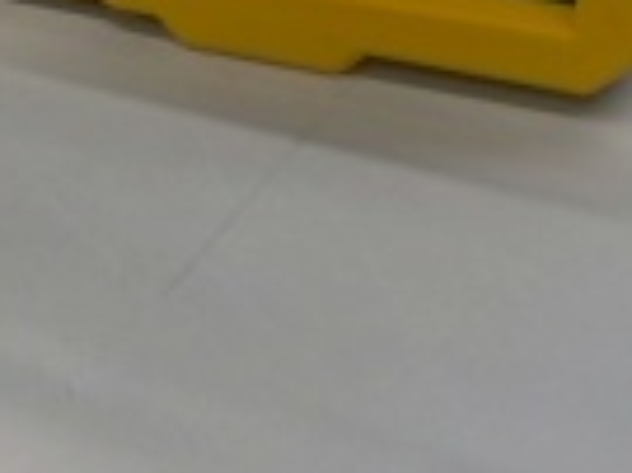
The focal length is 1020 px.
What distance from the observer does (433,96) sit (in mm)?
274

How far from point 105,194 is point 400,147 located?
0.073 m

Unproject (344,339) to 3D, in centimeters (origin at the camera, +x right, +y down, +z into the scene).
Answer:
(0.5, 2.0, 20.0)

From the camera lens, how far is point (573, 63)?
251 millimetres

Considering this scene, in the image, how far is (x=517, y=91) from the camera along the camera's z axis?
0.275 metres

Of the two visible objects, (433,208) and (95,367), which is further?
(433,208)

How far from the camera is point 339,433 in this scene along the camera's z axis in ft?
0.595

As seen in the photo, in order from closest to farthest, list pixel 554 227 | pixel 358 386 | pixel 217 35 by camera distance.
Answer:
pixel 358 386, pixel 554 227, pixel 217 35

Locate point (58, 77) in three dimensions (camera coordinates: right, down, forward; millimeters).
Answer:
(-74, -45, 288)

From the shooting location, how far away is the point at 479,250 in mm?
222

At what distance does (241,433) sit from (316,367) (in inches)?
0.83

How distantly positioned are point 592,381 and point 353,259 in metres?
0.056

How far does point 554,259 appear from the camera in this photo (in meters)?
0.219

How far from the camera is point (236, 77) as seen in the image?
28.4 centimetres

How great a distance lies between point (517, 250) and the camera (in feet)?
0.727

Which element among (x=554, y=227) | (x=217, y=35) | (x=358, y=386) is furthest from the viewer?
(x=217, y=35)

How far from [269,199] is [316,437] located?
74 mm

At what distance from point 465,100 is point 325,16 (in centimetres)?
4.3

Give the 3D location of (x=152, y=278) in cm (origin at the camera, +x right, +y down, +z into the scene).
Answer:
(-3.5, 0.9, 21.6)

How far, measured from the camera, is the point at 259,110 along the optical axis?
0.270 m

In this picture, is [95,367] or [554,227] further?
[554,227]
